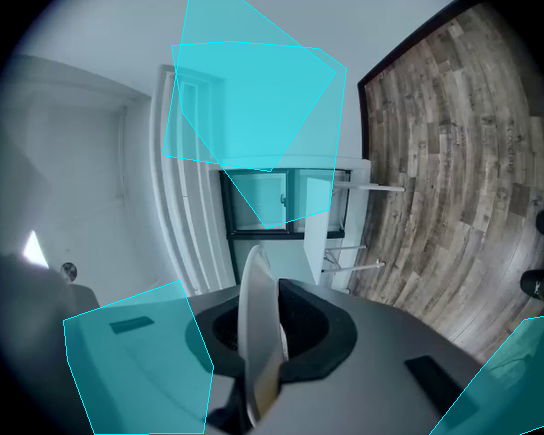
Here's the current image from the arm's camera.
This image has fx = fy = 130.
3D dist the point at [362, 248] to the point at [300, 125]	1.6m
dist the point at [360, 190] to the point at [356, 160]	0.4m
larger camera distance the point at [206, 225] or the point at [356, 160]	The point at [206, 225]
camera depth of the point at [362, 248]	1.4m
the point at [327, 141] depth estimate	1.2m
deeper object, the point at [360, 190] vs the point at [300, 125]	The point at [360, 190]
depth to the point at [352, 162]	1.2m
